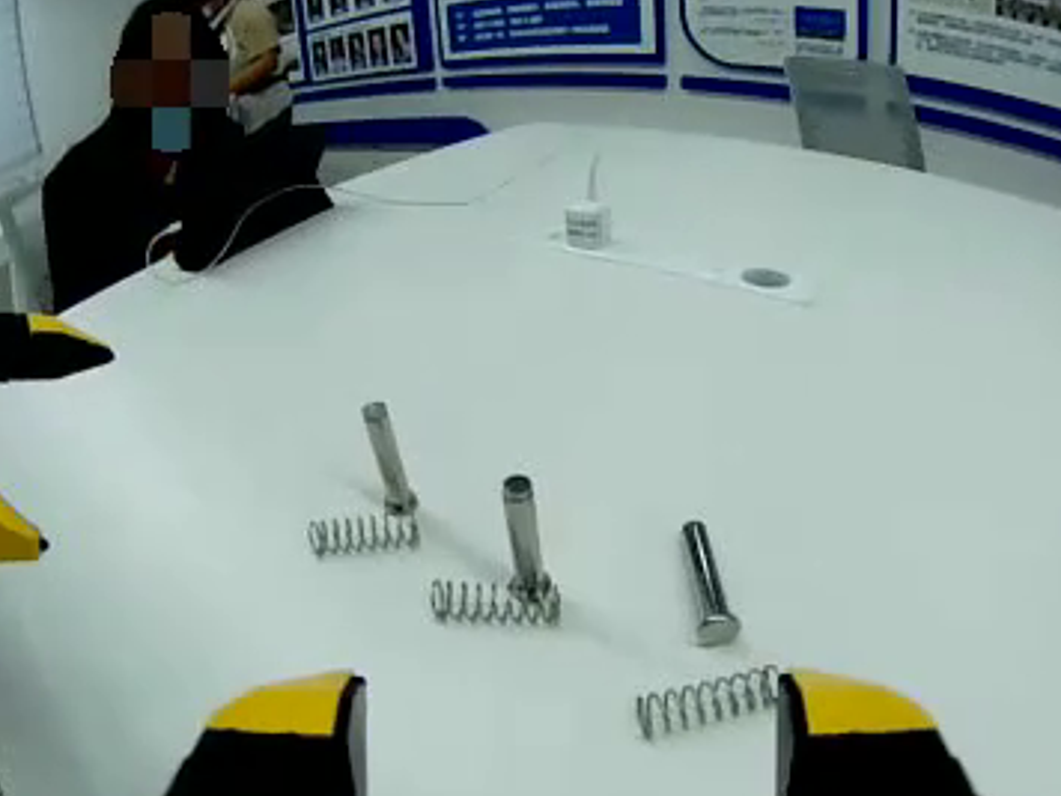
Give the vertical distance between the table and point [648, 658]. 0.0 cm.
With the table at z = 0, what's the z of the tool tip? 8.6 cm.
